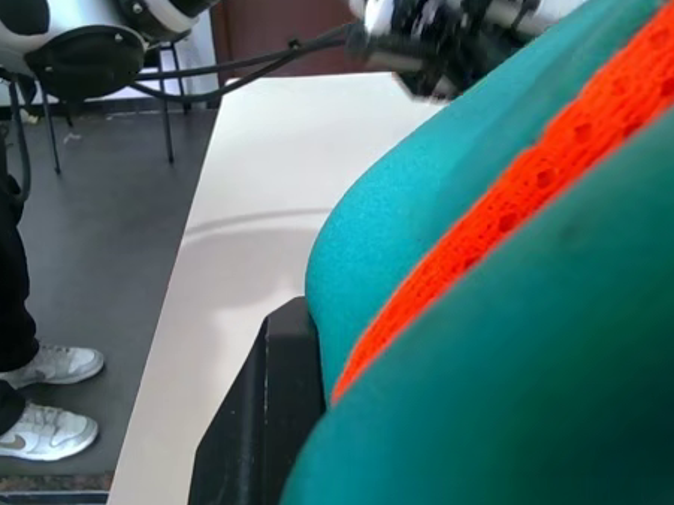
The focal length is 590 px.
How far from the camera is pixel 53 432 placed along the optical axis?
930 millimetres

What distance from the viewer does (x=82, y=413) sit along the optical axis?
963 mm

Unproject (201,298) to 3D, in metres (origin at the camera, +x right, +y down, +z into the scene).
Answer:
(-0.090, 0.030, 0.381)

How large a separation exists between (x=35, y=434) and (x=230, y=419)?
1.021 meters

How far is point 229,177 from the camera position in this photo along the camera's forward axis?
51.7 centimetres

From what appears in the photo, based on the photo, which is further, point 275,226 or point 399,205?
point 275,226

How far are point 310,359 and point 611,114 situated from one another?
0.138 ft

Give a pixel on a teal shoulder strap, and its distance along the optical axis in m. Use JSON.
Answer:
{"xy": [537, 399], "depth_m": 0.052}

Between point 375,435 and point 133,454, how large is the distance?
27.1cm

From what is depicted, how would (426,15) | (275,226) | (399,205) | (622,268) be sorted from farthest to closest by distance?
(275,226)
(426,15)
(399,205)
(622,268)

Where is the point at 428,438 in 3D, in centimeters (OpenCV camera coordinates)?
(0.8, 1.7, 5.4)

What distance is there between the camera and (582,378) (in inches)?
2.05

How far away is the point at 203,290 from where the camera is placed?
386 millimetres

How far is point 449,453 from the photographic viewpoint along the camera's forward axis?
5.4 cm

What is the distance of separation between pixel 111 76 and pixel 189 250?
141 mm

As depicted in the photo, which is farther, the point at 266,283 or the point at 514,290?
the point at 266,283

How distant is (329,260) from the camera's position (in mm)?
81

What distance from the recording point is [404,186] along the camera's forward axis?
0.077m
